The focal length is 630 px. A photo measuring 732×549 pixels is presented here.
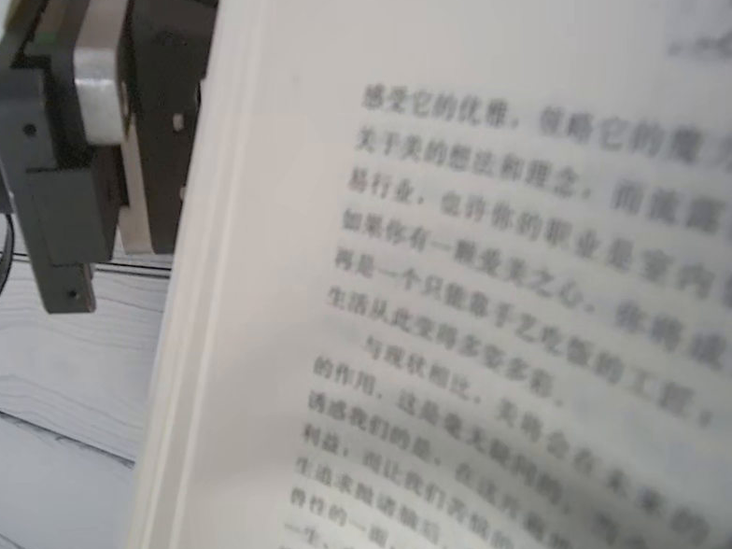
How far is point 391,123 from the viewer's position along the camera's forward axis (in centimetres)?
9.8

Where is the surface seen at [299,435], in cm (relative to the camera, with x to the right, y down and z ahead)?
(-1.3, 2.8, 11.8)

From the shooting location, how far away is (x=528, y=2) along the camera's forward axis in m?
0.086

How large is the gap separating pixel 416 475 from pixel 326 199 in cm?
4.6

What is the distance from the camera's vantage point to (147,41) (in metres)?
0.120

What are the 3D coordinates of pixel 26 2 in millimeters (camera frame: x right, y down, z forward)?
(-64, -48, 107)

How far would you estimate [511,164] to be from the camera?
0.089 meters

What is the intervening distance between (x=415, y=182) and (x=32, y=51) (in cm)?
7.4

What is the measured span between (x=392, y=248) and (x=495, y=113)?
24mm

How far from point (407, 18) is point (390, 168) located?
0.066ft

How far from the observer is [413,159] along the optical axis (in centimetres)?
9.6

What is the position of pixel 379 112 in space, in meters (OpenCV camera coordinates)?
(0.001, -0.023, 0.099)

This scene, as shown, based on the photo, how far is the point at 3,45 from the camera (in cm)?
10.6

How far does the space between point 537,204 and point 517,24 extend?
22mm

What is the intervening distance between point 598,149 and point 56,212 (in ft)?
0.330

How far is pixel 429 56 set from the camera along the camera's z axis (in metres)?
0.093

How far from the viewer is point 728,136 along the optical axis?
76 millimetres

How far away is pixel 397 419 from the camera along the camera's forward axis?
0.109 m
